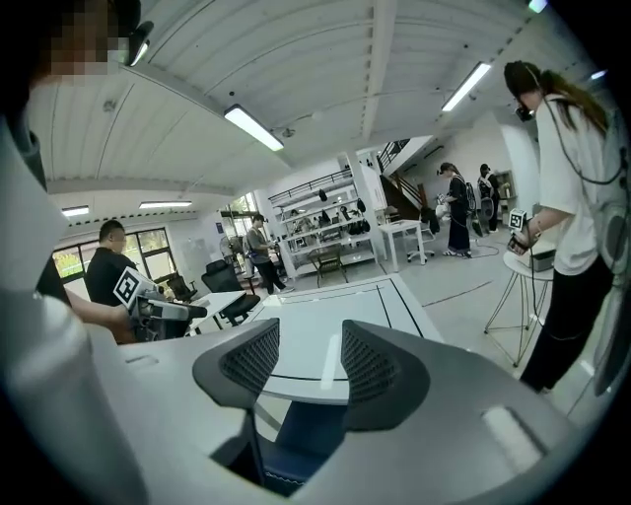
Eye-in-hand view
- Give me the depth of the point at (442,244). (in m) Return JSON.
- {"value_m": 2.64}
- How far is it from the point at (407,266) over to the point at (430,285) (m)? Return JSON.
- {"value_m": 0.76}
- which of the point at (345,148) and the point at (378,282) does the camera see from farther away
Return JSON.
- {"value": "point at (345,148)"}
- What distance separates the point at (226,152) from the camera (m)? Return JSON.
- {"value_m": 2.12}
